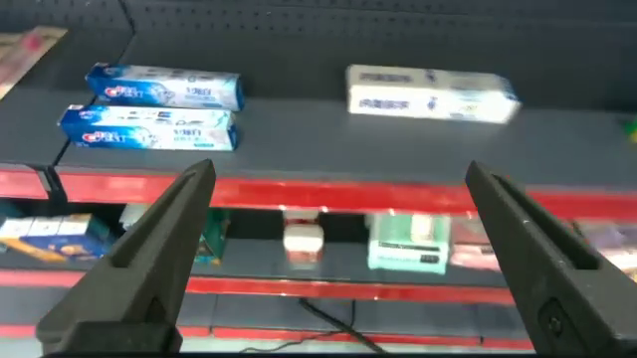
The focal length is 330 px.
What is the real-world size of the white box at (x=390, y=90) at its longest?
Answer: 21.6 cm
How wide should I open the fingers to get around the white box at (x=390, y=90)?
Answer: 6.5 cm
